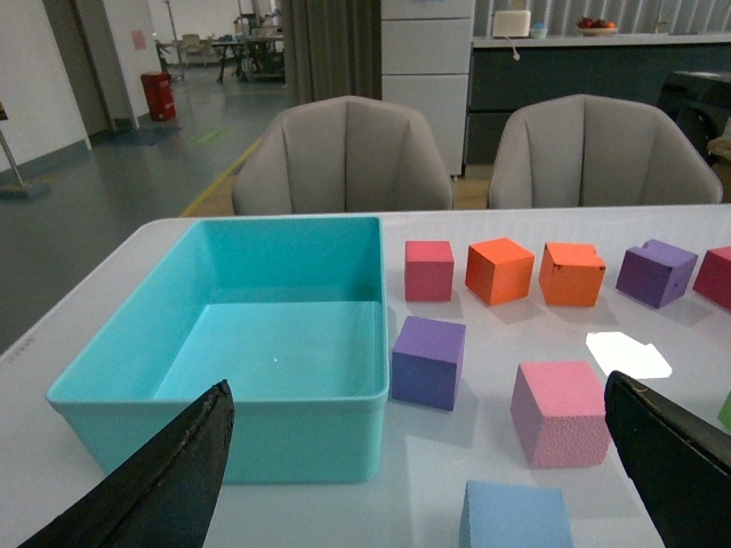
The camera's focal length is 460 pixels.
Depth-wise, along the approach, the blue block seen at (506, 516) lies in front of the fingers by 85 millimetres.
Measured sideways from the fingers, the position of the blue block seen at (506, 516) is 75 millimetres right.
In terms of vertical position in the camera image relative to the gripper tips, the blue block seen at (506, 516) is further down.
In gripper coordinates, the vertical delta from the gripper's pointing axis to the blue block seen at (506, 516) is 186 millimetres down.
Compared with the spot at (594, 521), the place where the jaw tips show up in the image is higher.
